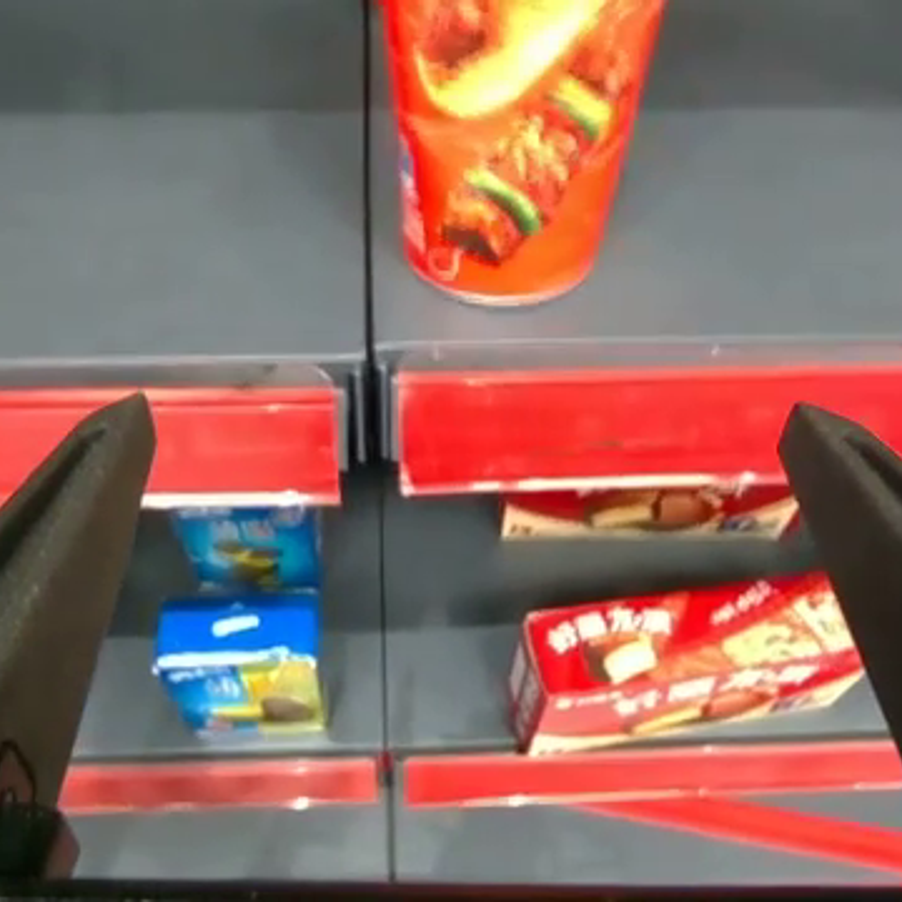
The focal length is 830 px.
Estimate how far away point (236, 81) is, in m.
0.348
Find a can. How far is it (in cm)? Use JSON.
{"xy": [514, 71], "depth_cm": 21.1}
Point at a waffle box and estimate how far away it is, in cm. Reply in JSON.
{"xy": [637, 667], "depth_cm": 50.7}
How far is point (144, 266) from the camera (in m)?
0.283
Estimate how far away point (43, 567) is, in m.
0.086
